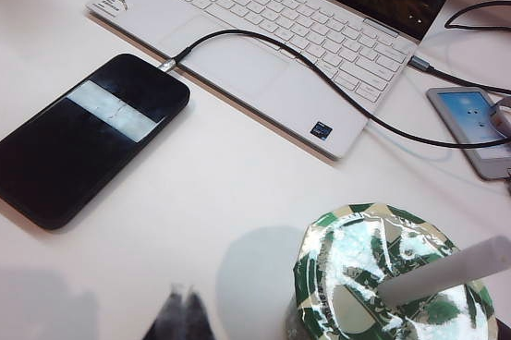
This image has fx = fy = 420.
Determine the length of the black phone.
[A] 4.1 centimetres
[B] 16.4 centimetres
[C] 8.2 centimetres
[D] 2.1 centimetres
B
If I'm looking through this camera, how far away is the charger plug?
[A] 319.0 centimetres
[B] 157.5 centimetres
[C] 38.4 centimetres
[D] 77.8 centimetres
C
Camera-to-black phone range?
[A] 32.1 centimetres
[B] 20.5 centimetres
A
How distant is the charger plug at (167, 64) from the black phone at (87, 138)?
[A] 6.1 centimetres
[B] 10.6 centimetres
B
